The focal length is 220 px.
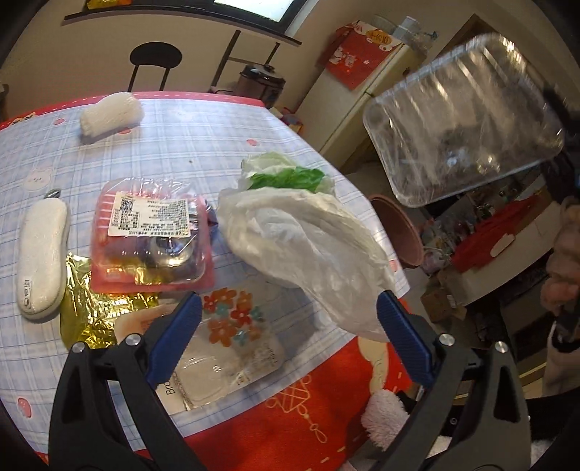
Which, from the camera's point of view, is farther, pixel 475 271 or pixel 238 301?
pixel 475 271

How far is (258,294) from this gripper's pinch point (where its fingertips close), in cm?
14.5

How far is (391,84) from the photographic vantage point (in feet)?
4.134

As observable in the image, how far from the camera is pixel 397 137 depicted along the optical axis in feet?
0.561

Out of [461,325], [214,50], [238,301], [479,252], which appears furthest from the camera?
[461,325]

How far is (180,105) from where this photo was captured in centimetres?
40.8

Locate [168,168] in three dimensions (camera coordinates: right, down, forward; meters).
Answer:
(-0.190, -0.099, 0.302)

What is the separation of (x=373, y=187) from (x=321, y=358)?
2.505m

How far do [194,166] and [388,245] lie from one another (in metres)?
0.384

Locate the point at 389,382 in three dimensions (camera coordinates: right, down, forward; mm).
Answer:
(160, 241, 272)

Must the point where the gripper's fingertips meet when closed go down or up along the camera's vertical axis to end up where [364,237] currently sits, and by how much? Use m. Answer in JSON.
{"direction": "up", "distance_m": 0.031}

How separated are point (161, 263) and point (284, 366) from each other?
178 mm

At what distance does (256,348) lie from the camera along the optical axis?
224 millimetres

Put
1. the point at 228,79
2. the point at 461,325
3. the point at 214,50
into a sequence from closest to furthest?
the point at 214,50 < the point at 228,79 < the point at 461,325

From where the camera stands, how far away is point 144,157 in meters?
0.288

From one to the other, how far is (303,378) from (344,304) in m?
0.135

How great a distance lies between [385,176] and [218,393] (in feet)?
10.494

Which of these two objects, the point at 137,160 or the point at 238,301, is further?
the point at 137,160

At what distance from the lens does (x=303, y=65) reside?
4.755 feet

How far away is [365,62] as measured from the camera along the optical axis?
1.188 metres

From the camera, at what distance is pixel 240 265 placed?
27.7 centimetres

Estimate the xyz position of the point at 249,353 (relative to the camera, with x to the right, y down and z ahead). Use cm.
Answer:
(-4.4, 13.4, 21.7)

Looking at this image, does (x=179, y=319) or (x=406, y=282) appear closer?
(x=179, y=319)

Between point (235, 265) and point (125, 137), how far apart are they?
30.2cm

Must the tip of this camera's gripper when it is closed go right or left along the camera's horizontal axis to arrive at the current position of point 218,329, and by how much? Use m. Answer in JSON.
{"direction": "left", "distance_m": 0.075}

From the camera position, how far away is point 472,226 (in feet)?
6.502

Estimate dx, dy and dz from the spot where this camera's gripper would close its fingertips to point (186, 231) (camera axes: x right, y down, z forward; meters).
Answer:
(-0.099, -0.035, 0.067)
